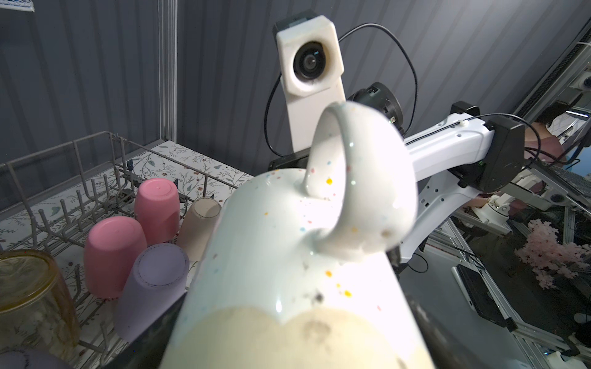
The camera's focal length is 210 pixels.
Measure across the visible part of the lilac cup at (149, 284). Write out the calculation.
Real size ≈ 13.4 cm
Edges: (114, 319), (184, 252)
Size in pixels = √((184 − 114)² + (319 − 252)²) = 97 px
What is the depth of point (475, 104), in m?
0.570
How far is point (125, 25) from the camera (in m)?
0.514
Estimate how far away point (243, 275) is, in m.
0.055
